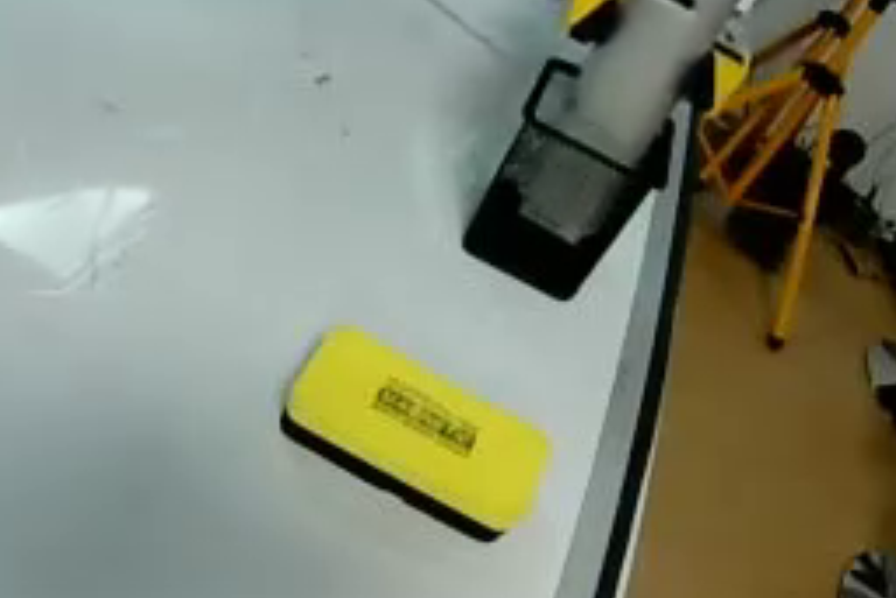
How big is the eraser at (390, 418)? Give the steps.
Actual size ≈ 11.3 cm
Edges: (300, 369), (536, 498)
Size in the image = sqrt((536 - 300)^2 + (498 - 369)^2) = 269 px
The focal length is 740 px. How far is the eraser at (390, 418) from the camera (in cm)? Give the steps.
Distance = focal length * actual size / size in the image = 740 * 11.3 / 269 = 31.1 cm
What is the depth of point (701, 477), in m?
1.429
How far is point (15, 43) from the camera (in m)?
0.402
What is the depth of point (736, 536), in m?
1.371
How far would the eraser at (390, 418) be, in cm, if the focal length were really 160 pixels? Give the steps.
Distance = focal length * actual size / size in the image = 160 * 11.3 / 269 = 6.7 cm
